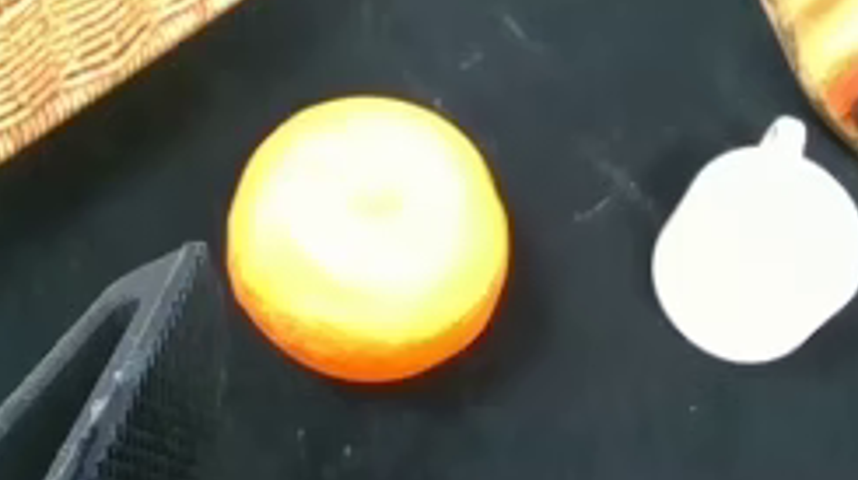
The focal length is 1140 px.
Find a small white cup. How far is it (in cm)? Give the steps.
Pixel: (761, 243)
Endpoints: (668, 310), (847, 194)
Size in pixels = sqrt((847 - 668)^2 + (310 - 194)^2) = 213 px
Actual size: about 6.1 cm
Depth = focal length * actual size / size in pixels = 1140 * 6.1 / 213 = 32.6 cm
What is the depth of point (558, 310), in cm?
33.6
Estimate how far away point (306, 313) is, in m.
0.278
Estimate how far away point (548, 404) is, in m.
0.322
